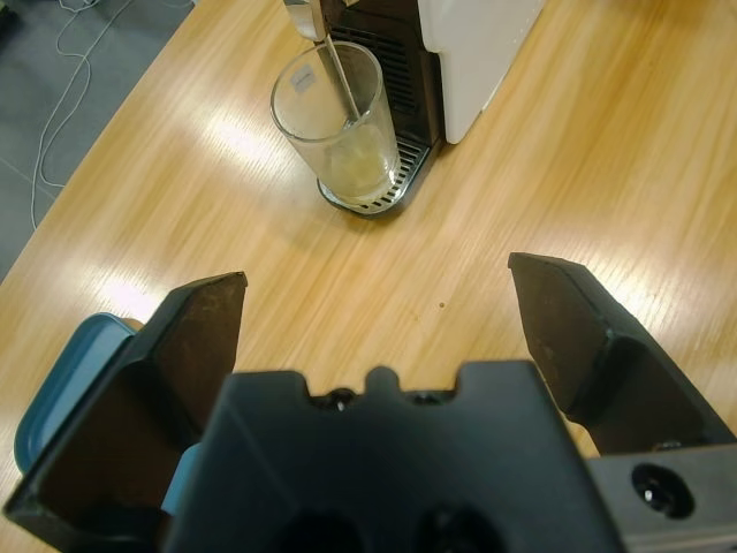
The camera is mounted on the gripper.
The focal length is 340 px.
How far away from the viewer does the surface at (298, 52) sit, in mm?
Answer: Approx. 370 millimeters
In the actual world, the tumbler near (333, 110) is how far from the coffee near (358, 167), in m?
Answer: Approx. 0.058 meters
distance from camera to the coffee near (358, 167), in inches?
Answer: Approx. 9.5 inches
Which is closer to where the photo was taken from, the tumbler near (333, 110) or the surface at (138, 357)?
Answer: The surface at (138, 357)
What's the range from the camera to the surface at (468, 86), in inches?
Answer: Approx. 9.9 inches
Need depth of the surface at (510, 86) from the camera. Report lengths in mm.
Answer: Approx. 299 millimeters
